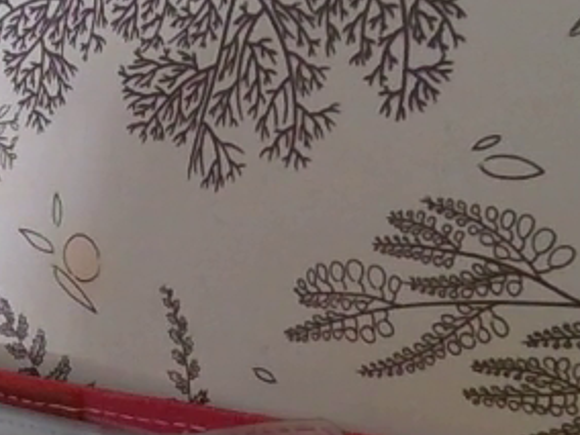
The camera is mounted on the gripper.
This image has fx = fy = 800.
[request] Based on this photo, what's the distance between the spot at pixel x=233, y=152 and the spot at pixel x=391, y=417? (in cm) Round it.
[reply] 4 cm
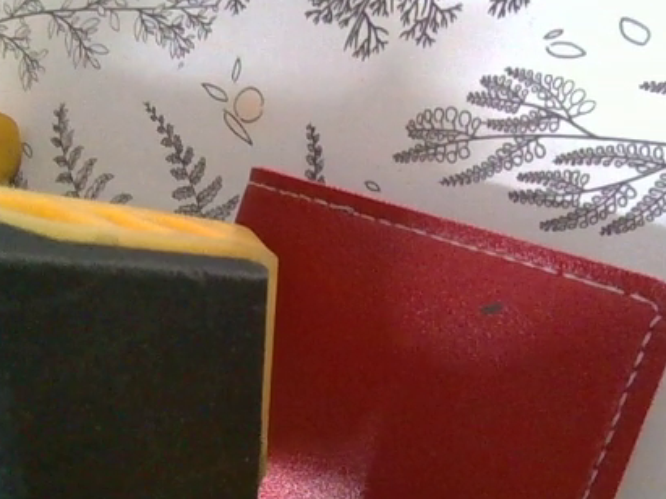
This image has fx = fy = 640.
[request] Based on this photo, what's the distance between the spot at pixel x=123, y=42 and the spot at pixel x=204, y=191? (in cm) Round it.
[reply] 4 cm
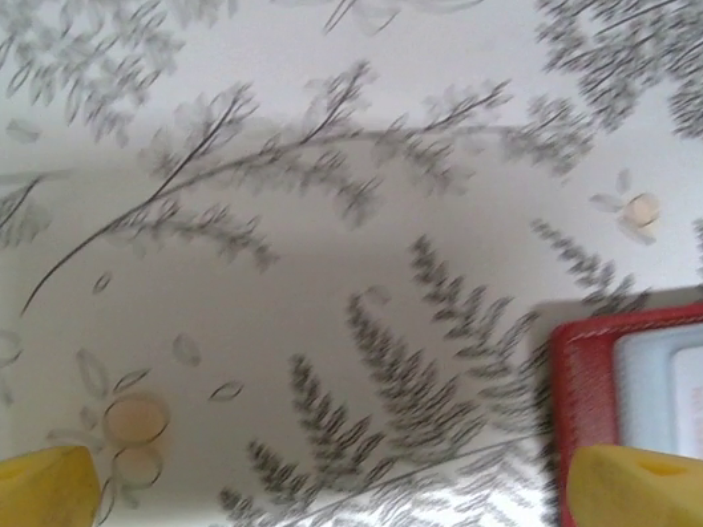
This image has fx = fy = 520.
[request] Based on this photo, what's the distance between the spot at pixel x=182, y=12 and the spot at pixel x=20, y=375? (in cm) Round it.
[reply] 8 cm
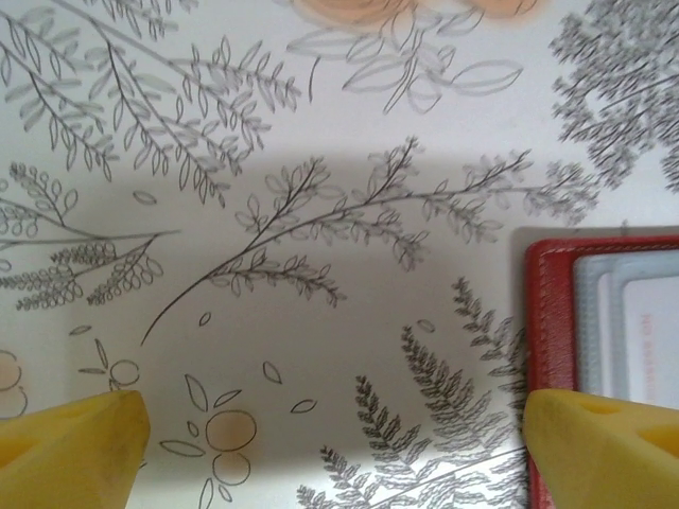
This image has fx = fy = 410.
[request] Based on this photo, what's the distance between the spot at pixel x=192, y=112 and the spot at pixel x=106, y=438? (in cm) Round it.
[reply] 8 cm
